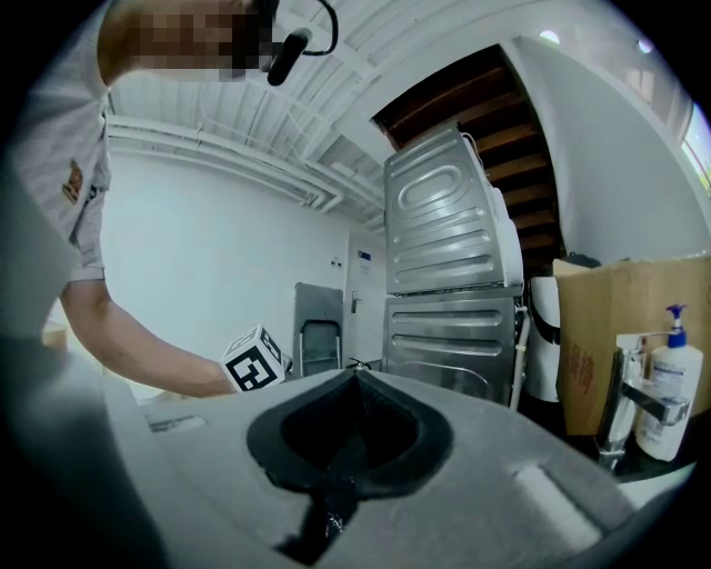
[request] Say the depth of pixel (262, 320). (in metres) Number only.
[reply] 1.69
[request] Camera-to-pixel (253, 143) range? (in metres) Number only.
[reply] 1.43
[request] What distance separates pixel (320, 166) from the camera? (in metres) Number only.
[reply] 1.60
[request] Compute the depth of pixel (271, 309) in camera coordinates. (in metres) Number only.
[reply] 1.76
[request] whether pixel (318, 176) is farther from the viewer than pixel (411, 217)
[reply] Yes
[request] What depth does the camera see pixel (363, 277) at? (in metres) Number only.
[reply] 2.74
